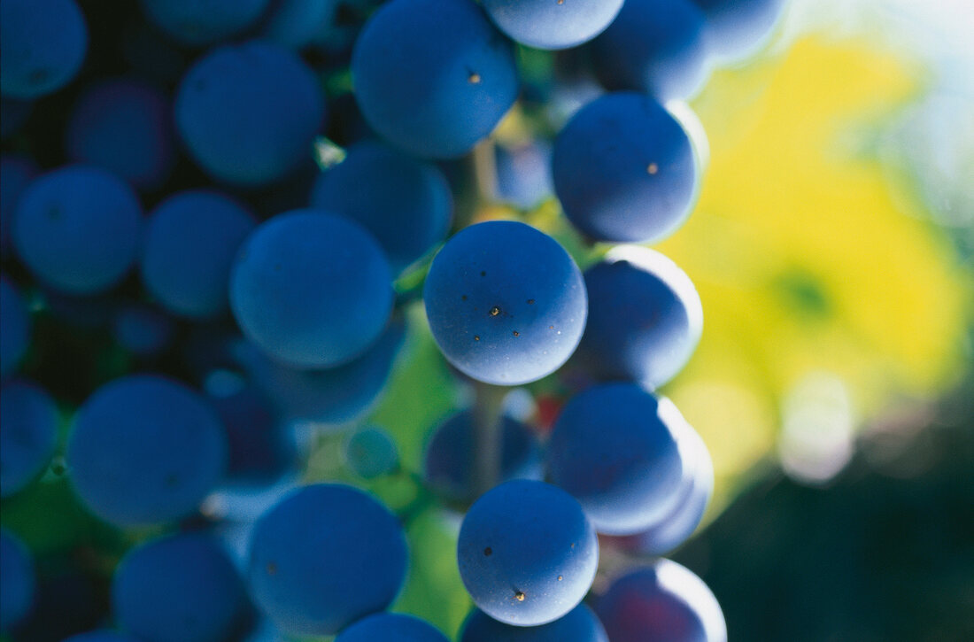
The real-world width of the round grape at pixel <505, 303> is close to thirteen millimetres.
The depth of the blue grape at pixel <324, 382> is one hundred thirteen millimetres.
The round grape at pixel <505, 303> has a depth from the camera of ninety-seven millimetres.
